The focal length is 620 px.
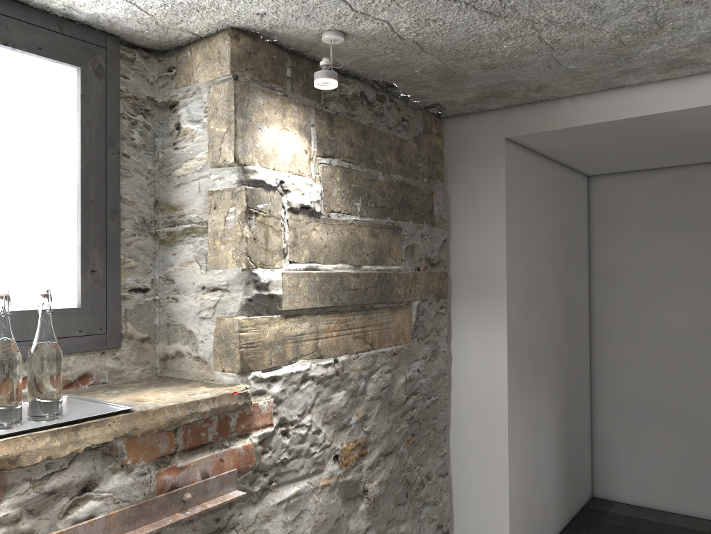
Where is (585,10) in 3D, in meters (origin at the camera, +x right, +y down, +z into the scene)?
(0.66, -0.73, 1.76)

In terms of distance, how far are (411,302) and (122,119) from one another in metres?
1.35

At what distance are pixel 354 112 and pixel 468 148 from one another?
0.78m

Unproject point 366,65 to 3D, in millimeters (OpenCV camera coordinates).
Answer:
(41, -721, 2201)

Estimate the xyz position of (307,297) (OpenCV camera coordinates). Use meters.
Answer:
(-0.16, 0.10, 2.06)

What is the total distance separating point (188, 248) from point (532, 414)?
75.5 inches

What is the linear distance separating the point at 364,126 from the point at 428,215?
581 mm

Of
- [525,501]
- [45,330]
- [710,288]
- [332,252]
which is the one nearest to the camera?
[45,330]

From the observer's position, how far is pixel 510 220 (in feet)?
9.25

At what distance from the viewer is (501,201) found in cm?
278

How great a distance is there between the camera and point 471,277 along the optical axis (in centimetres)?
287

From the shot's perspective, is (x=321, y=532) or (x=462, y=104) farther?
(x=462, y=104)

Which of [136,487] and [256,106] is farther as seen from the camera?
[256,106]

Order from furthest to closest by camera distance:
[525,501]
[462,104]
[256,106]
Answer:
[525,501] → [462,104] → [256,106]

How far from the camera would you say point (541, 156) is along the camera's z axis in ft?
10.4

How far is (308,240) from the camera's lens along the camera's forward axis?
2086 millimetres

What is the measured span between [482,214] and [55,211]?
1.80 meters

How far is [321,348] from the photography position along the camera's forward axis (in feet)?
6.99

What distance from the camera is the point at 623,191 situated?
148 inches

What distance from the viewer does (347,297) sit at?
2243mm

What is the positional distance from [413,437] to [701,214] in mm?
2197

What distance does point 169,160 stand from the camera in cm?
201

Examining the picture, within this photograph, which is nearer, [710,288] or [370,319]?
[370,319]
